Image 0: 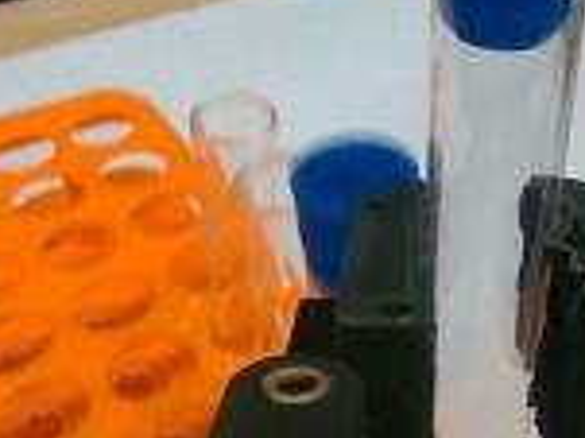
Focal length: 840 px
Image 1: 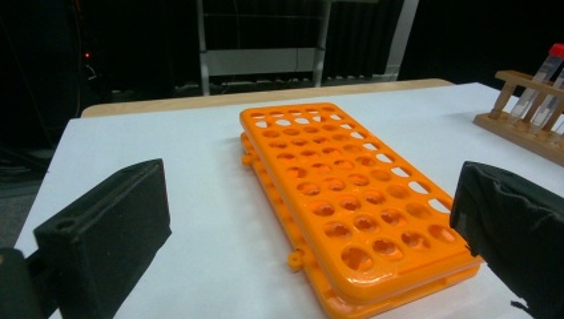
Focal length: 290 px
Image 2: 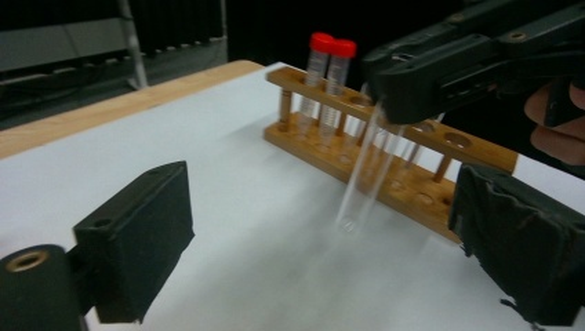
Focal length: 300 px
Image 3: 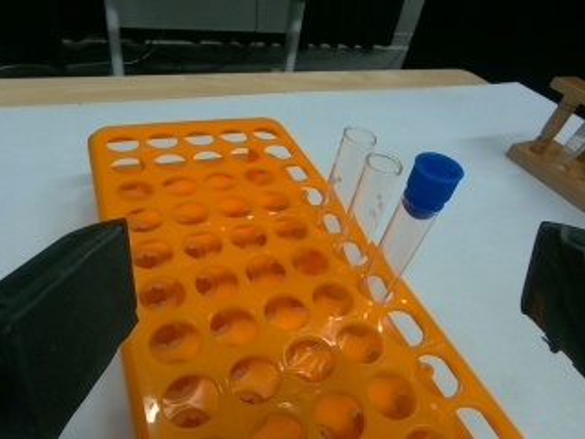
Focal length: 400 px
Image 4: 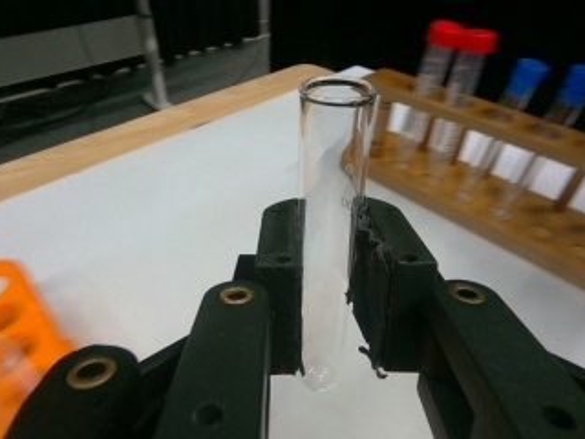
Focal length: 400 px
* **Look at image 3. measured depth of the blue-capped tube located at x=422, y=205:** 13.8 cm
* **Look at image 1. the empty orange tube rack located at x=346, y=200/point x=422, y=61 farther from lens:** Point x=422, y=61
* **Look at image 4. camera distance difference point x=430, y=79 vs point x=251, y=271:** 20.6 cm
